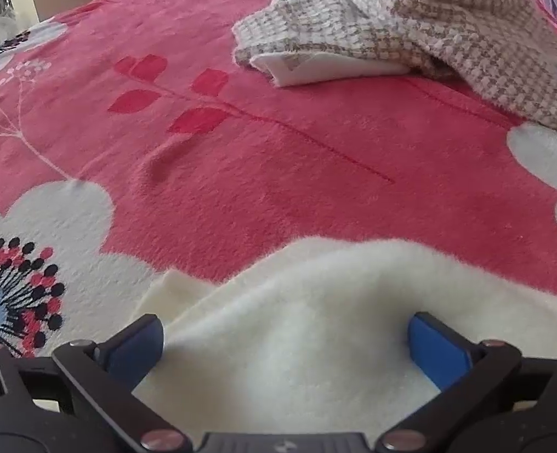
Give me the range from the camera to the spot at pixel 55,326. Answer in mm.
approx. 200 mm

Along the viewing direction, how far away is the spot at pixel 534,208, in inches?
approx. 10.1 in

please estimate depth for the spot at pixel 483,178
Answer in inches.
approx. 11.0 in

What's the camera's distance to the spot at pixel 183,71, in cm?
approx. 39.6 cm

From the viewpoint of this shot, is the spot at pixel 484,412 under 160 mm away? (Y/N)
Y

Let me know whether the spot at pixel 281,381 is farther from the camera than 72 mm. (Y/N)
Y

